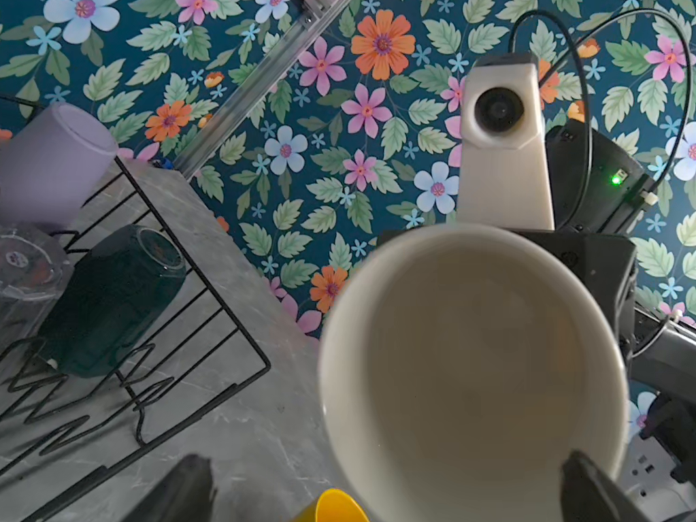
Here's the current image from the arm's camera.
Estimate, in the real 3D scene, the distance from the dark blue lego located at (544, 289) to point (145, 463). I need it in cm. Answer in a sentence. I don't see any dark blue lego in this image.
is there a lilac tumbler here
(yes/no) yes
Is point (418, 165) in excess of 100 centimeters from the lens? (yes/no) no
